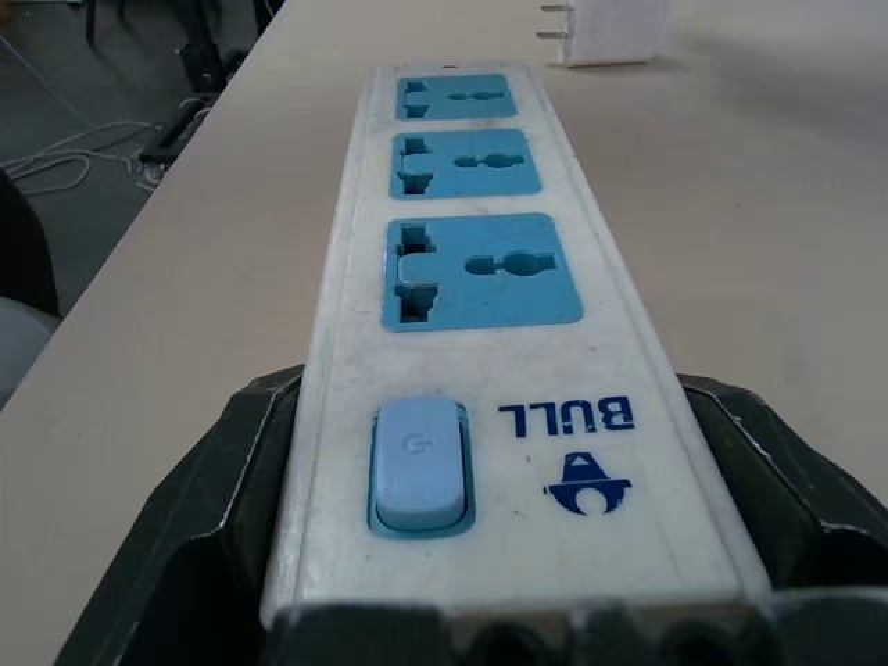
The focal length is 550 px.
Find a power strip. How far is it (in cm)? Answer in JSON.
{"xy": [491, 380], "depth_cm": 7.4}
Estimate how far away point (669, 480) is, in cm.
6.4
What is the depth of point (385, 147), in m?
0.127
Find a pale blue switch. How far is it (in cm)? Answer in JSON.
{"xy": [418, 447], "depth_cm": 6.4}
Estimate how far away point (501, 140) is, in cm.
12.8
